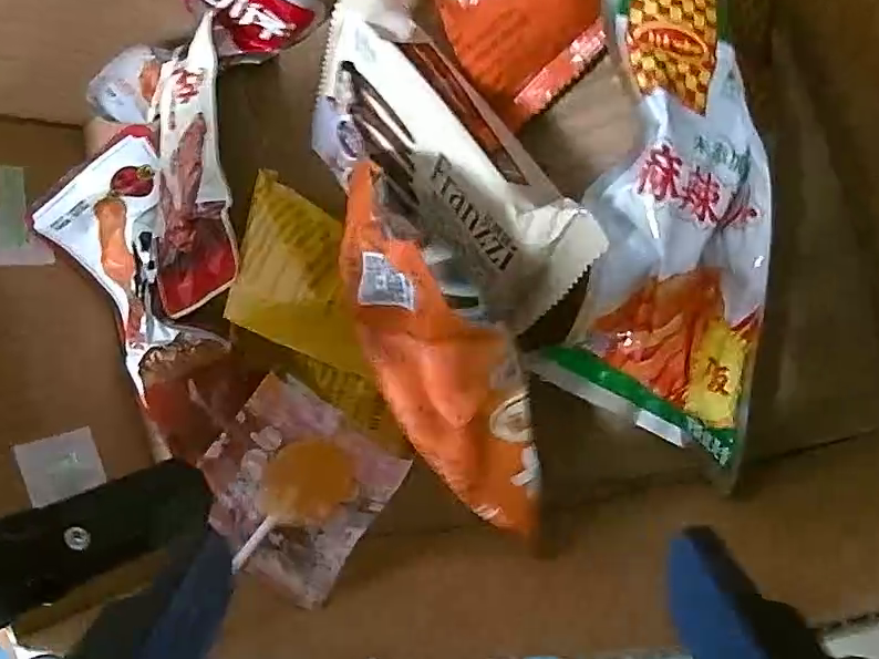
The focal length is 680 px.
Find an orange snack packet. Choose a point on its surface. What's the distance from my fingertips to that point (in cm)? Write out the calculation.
Where the fingertips would meet: at (453, 541), depth ≈ 12.9 cm
Orange snack packet: at (448, 367), depth ≈ 17.5 cm
Forward = object depth − fingertip depth = 17.5 − 12.9 = 4.6 cm
Right of the fingertips ≈ -0.1 cm
Down from the fingertips ≈ -3.3 cm
Distance = √(forward² + right² + down²) = √(4.6² + (-0.1)² + (-3.3)²) = 5.7 cm
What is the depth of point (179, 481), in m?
0.146
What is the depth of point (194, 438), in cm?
26.8
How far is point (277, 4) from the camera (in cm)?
23.9
